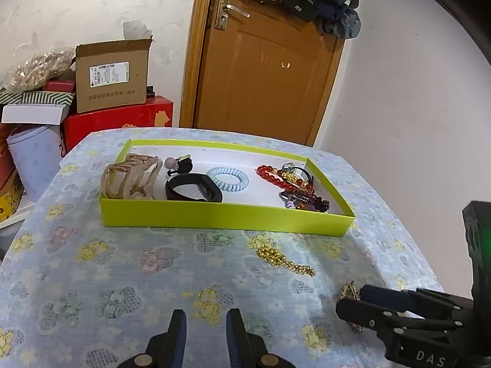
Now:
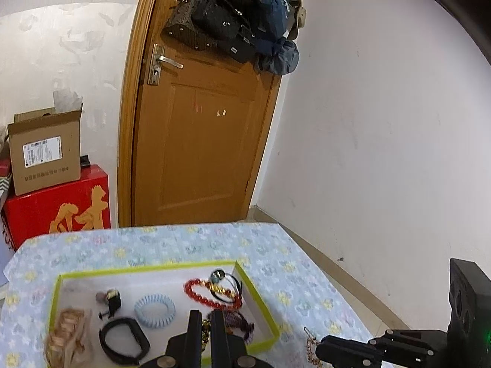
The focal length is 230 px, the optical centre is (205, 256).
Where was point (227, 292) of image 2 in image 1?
[299, 181]
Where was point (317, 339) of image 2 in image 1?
[385, 246]
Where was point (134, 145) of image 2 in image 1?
[199, 83]
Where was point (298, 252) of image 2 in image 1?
[361, 180]
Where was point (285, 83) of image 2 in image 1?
[348, 48]
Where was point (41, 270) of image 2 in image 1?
[105, 149]
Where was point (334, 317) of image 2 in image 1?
[397, 237]
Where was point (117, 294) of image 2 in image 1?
[189, 158]
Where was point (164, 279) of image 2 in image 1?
[237, 161]
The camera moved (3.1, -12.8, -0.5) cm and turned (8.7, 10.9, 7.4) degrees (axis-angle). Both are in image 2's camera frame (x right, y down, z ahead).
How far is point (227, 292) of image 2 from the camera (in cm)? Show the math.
Match in image 1: (299, 181)
Lens distortion: too large to triangulate
Depth by eye ~ 34.2 cm
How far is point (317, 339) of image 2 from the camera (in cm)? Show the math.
Match in image 1: (385, 246)
Lens distortion: too large to triangulate
Depth by eye ~ 30.5 cm
